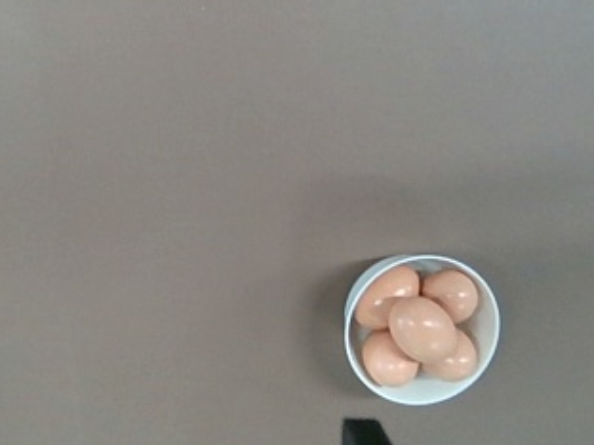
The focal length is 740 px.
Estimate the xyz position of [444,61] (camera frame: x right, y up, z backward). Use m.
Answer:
(0.112, 0.125, -0.586)

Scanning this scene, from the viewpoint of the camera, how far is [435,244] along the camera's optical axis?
61.9 cm

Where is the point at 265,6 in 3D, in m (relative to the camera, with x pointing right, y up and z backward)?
(-0.024, 0.163, -0.550)

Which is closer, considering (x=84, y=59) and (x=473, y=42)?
(x=84, y=59)

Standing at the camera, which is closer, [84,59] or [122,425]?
[84,59]

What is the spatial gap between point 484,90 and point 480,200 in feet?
0.289

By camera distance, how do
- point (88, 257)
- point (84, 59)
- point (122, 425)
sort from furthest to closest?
1. point (122, 425)
2. point (88, 257)
3. point (84, 59)

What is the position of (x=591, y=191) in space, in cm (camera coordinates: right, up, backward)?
(23.3, 2.7, -63.4)

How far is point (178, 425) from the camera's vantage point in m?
0.614

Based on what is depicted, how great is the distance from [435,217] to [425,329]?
9.9 cm

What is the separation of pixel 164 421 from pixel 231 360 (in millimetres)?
76

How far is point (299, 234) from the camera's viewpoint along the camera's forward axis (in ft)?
1.957

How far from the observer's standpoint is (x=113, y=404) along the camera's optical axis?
1.966 ft

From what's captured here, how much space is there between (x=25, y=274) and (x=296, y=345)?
0.225 meters

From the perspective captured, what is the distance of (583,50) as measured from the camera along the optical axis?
23.83 inches

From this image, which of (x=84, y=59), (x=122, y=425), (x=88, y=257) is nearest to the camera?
(x=84, y=59)

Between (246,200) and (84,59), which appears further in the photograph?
(246,200)

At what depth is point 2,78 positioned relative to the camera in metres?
0.524

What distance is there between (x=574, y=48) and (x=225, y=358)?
1.208ft

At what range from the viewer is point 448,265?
602 mm

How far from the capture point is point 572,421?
0.678m

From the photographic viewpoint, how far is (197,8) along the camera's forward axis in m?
0.541

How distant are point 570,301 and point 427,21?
0.857ft
